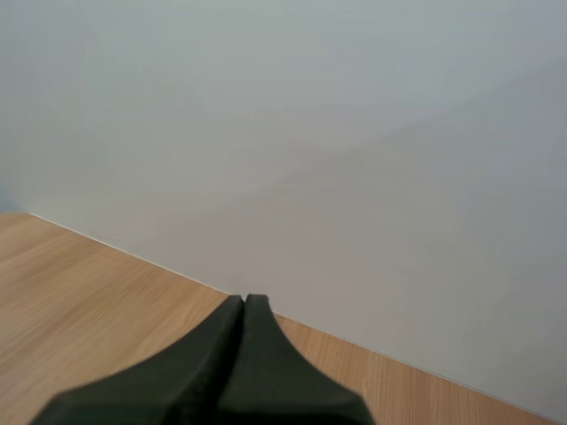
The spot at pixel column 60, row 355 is 0.0 cm above the tabletop.
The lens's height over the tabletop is 35.8 cm.
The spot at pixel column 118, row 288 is 0.0 cm above the tabletop.
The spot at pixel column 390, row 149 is 27.2 cm above the tabletop.
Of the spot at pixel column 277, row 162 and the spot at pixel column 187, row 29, the spot at pixel column 277, row 162 is lower.
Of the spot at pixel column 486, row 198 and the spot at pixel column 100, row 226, the spot at pixel column 486, row 198 is higher.
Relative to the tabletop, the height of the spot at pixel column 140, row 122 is 22.8 cm.
